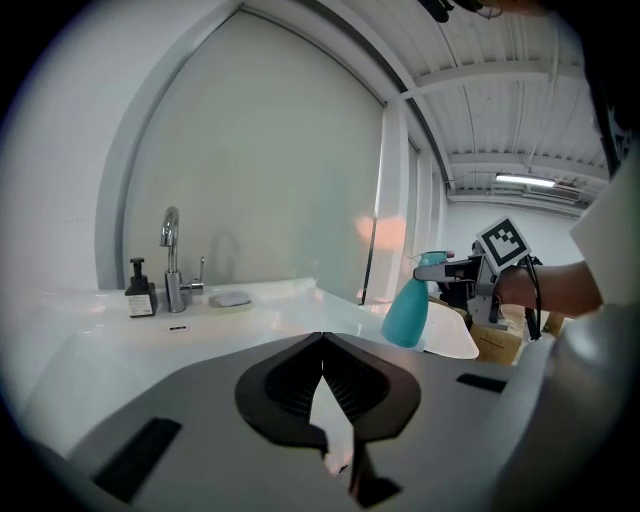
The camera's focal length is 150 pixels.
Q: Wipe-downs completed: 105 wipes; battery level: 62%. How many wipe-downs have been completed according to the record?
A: 105 wipes.
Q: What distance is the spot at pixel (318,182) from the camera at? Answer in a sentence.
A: It's 80.7 centimetres away.
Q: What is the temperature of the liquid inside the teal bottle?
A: The temperature of the liquid cannot be determined from the photo.
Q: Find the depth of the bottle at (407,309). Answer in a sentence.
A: I'd estimate 25.3 centimetres.
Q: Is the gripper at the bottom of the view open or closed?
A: The gripper appears closed, as the tips of its black jaws meet.
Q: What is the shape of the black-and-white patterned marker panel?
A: The marker panel is square.
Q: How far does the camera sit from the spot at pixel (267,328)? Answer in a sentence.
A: I'd say 42.2 centimetres.
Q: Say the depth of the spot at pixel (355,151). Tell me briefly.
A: Maybe 98.3 centimetres.
